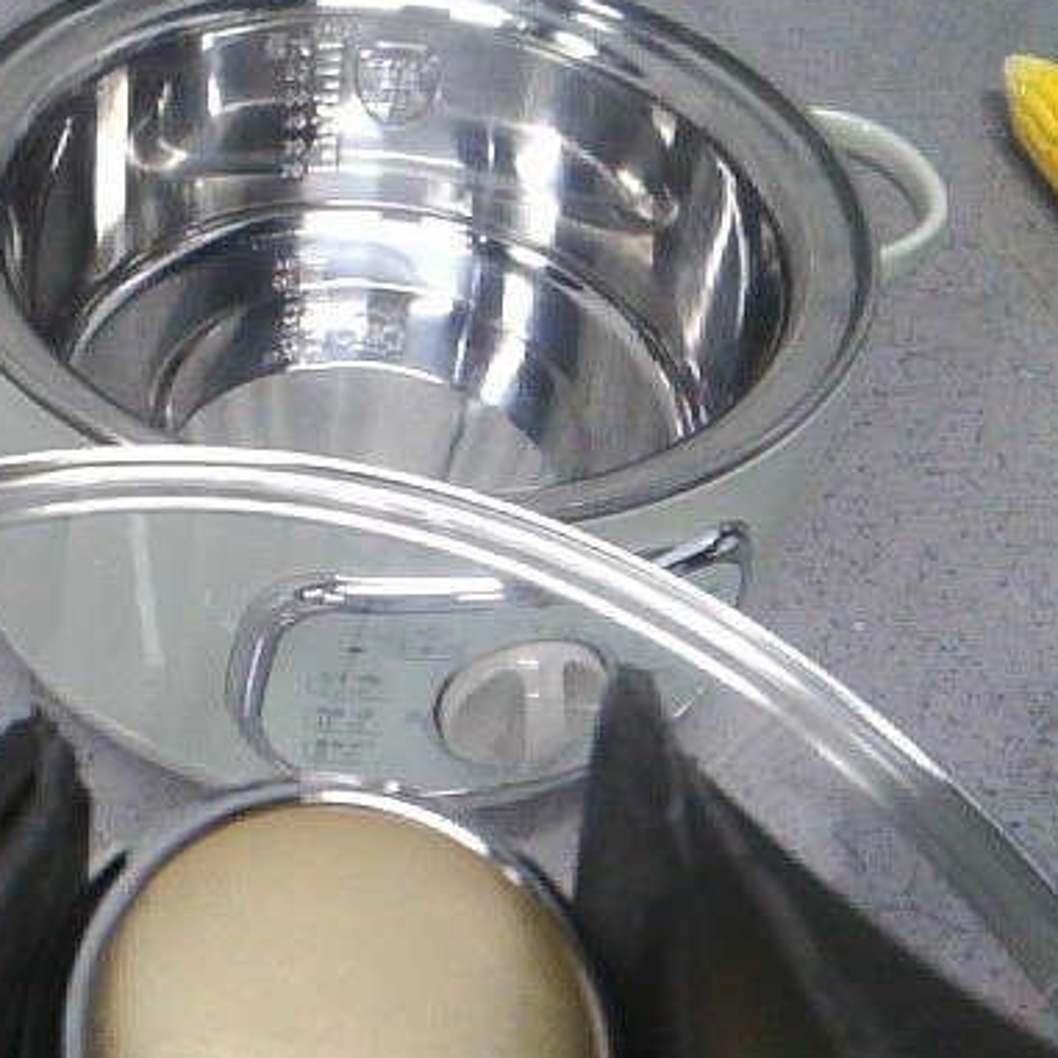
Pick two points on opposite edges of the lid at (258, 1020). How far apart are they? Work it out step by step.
Actual span ≈ 3.8 cm
Opposite edges: (62, 1020), (606, 1020)
Apparent span = 606 - 62 = 544 px
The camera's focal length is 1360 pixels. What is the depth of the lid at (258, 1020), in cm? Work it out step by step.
Depth = focal length × actual span / apparent span = 1360 × 3.8 / 544 = 9.5 cm
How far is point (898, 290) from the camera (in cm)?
54.6
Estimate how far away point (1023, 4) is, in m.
0.715
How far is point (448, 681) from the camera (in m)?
0.291
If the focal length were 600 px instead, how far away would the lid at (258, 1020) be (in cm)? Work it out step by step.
Depth = focal length × actual span / apparent span = 600 × 3.8 / 544 = 4.2 cm
